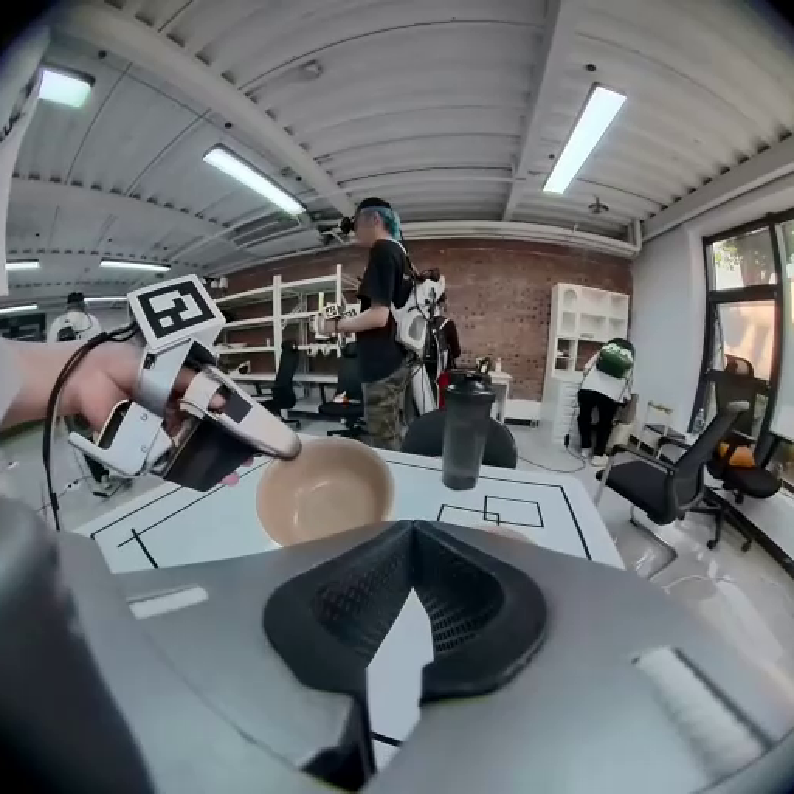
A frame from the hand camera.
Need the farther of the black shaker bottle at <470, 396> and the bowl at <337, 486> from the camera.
The black shaker bottle
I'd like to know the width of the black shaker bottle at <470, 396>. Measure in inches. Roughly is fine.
3 inches
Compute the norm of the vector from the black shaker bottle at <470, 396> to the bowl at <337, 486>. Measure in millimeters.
239 millimeters
